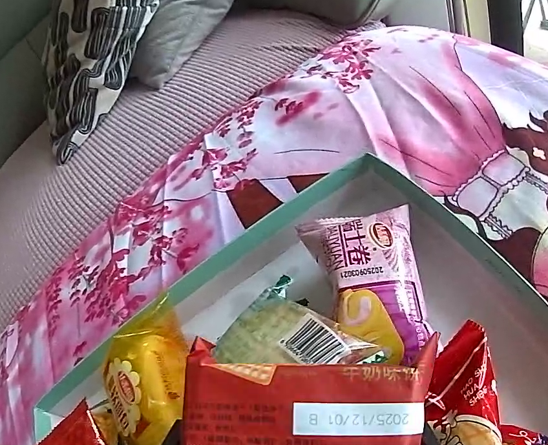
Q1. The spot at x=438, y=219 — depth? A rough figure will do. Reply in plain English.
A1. Somewhere near 8 in.

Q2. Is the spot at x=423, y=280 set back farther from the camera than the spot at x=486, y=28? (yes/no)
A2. no

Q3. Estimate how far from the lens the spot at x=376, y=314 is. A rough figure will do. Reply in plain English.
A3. Maybe 6 in.

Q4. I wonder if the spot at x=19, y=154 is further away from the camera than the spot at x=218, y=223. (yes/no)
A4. yes

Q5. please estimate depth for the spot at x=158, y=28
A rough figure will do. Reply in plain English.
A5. I'd say 19 in.

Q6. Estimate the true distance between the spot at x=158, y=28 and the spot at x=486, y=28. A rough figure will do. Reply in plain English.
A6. Around 32 in, point to point.

